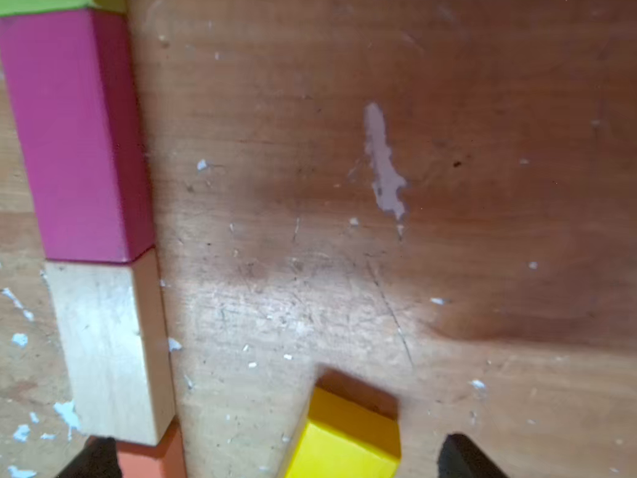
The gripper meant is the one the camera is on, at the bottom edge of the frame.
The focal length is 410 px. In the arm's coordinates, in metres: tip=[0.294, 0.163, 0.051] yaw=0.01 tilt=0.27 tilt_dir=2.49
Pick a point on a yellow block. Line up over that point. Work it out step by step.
Yellow block: pixel (345, 454)
Going straight down, the gripper lands at: (311, 356)
Gap right in the picture ≈ 0.013 m
Gap up in the picture ≈ -0.019 m
Picture right, in the arm's axes = (cos(yaw), sin(yaw)) = (cos(0.01), sin(0.01)) = (1.000, 0.010)
Picture up, in the arm's axes = (-sin(yaw), cos(yaw)) = (-0.010, 1.000)
Move = gap right * picture right + gap up * picture up = 0.013 * (1.000, 0.010) + (-0.019) * (-0.010, 1.000) = (0.013, -0.019) m
Goal = tip + move = (0.294, 0.163) + (0.013, -0.019) = (0.307, 0.144) m
Distance to move = sqrt(0.013^2 + (-0.019)^2) = 0.023 m
Lined up before the move (within 0.02 m)? 0.023 >= 0.02, so no
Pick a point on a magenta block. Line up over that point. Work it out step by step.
Magenta block: pixel (66, 51)
Going straight down, the gripper lands at: (311, 356)
Gap right in the picture ≈ -0.062 m
Gap up in the picture ≈ 0.084 m
Picture right, in the arm's axes = (cos(yaw), sin(yaw)) = (cos(0.01), sin(0.01)) = (1.000, 0.010)
Picture up, in the arm's axes = (-sin(yaw), cos(yaw)) = (-0.010, 1.000)
Move = gap right * picture right + gap up * picture up = -0.062 * (1.000, 0.010) + 0.084 * (-0.010, 1.000) = (-0.063, 0.083) m
Goal = tip + move = (0.294, 0.163) + (-0.063, 0.083) = (0.231, 0.246) m
Distance to move = sqrt((-0.063)^2 + 0.083^2) = 0.104 m
Lined up before the move (within 0.02 m)? 0.104 >= 0.02, so no
